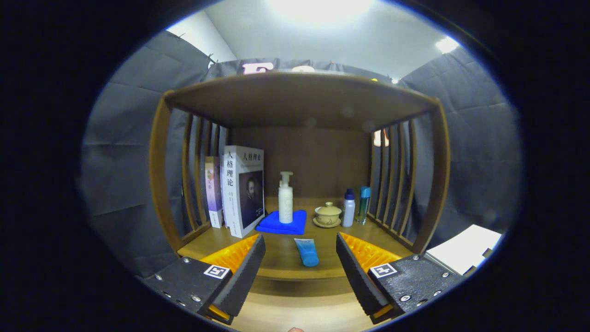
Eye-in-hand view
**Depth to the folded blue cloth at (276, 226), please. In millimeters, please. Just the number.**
391

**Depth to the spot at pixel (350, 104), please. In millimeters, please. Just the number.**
273

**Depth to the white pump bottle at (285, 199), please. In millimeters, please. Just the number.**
424

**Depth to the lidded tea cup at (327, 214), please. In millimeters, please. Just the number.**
404

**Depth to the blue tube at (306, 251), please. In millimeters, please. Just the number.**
264

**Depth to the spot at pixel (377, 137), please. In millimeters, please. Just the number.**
467

